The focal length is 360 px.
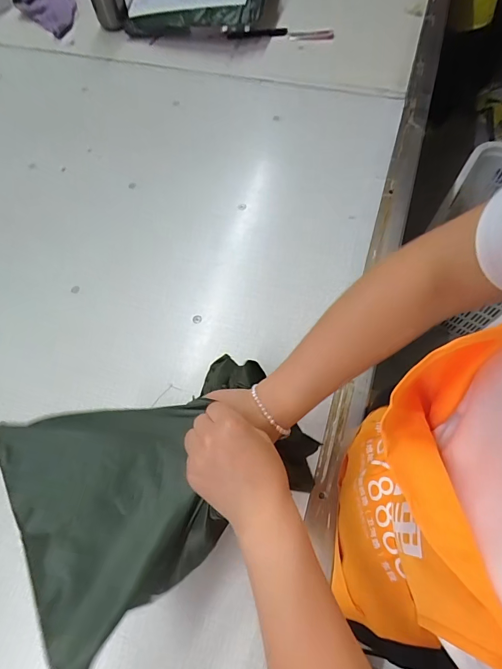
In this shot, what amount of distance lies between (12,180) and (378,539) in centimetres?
87.6

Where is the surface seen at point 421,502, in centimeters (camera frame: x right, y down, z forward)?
(9.3, 9.3, 18.8)

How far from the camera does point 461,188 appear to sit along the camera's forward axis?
1416 mm

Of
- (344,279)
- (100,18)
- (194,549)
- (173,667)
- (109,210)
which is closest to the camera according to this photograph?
(194,549)

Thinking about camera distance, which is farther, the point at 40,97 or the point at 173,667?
the point at 40,97

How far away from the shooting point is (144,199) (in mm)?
727

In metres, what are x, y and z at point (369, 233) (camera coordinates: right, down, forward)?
(0.200, -0.163, 0.635)

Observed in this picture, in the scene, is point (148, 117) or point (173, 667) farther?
point (148, 117)

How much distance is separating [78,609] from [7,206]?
0.725 m

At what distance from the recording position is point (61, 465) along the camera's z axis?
335 millimetres

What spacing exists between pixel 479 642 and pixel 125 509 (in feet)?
0.903

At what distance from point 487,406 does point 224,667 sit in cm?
41.7

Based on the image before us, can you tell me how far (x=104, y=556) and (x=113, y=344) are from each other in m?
0.349

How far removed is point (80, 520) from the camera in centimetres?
30.9

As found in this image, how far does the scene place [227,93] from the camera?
86.2 centimetres

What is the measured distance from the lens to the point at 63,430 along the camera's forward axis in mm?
357

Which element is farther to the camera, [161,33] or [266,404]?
[161,33]

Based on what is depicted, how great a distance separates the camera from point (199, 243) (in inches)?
25.86

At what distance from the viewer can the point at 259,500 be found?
0.849 ft

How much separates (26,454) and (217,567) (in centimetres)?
26.6

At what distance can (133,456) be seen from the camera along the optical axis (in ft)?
1.113

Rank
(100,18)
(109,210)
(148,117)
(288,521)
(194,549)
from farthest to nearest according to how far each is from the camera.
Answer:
(100,18) → (148,117) → (109,210) → (194,549) → (288,521)

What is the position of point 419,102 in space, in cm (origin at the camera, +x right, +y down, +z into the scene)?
(34.6, -46.6, 80.6)
